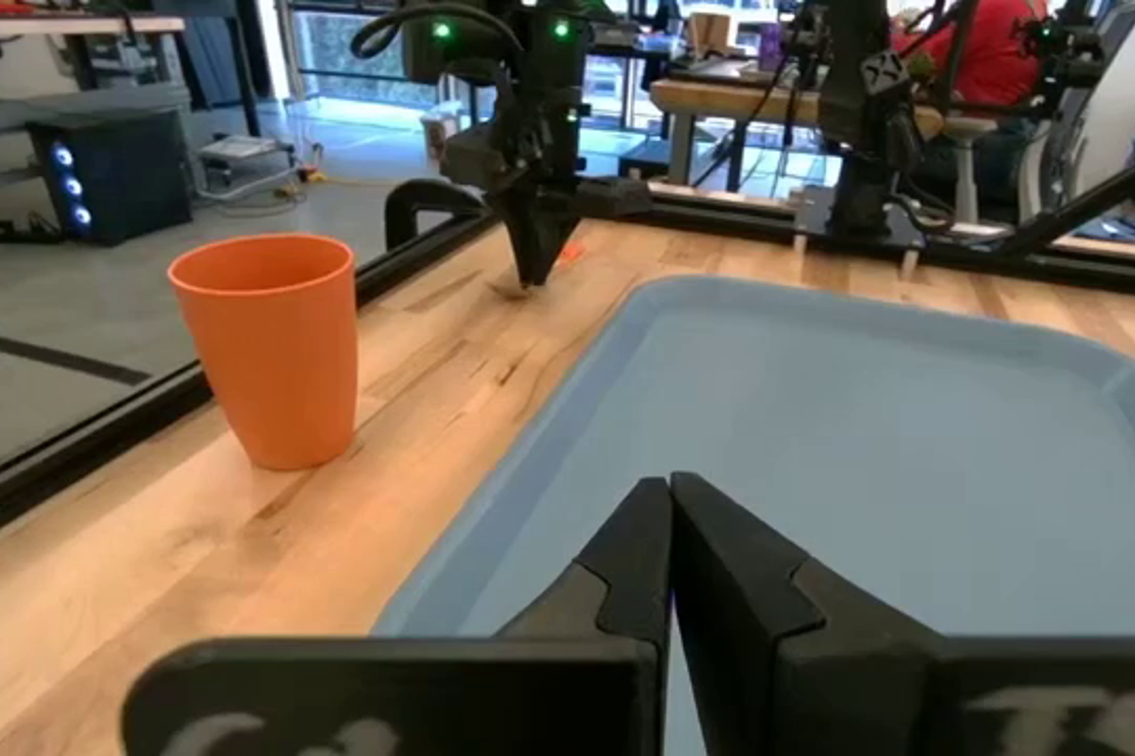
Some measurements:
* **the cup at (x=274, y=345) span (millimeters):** 119
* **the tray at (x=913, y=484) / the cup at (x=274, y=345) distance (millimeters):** 331
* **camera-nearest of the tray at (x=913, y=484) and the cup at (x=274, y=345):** cup
